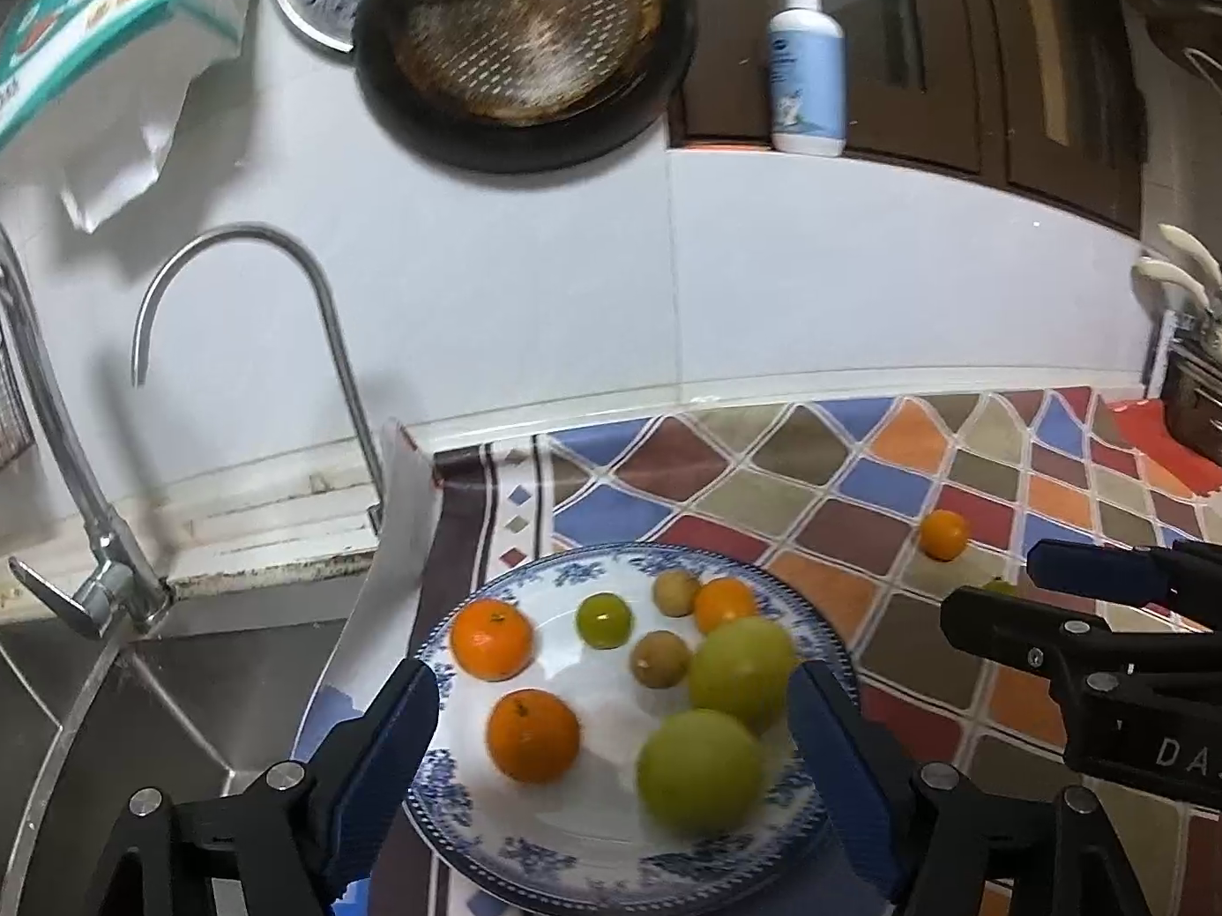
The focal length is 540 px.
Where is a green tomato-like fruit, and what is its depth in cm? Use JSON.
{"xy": [606, 619], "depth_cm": 26.8}
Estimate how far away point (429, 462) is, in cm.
38.8
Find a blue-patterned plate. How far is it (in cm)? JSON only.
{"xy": [566, 850], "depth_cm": 18.2}
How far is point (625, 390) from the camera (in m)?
0.417
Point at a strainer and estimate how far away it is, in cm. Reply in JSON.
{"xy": [547, 70], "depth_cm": 24.1}
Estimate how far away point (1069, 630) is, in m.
0.089
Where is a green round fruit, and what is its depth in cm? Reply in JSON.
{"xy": [698, 770], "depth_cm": 17.2}
